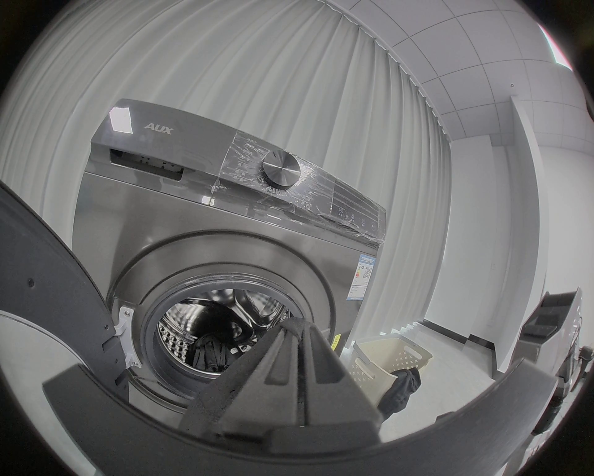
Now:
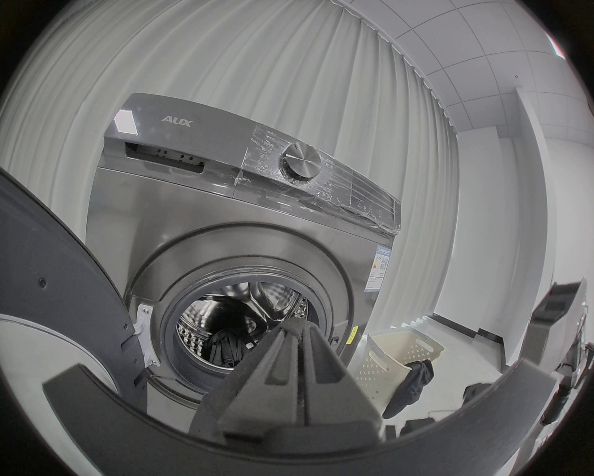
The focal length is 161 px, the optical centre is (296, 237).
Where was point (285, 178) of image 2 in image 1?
[262, 186]
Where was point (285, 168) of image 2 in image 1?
[263, 176]
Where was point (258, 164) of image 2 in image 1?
[235, 172]
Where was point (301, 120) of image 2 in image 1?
[292, 126]
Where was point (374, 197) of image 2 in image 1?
[357, 205]
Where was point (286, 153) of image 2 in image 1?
[264, 161]
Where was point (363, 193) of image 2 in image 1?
[345, 201]
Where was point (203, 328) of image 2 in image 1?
[189, 332]
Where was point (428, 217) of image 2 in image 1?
[419, 224]
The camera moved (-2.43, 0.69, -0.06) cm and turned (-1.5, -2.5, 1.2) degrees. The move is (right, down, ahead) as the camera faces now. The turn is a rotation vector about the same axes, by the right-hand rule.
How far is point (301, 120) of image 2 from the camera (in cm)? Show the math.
Match in image 1: (292, 126)
Lens distortion: too large to triangulate
Depth: about 66.2 cm
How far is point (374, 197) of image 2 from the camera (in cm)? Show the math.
Match in image 1: (357, 205)
Lens distortion: small
Corrected for the turn = (357, 205) rotated by (1.5, 2.5, -1.2) degrees = (365, 199)
Parallax in x = 365 - 374 = -9 px, too small to triangulate
Depth: about 31.2 cm
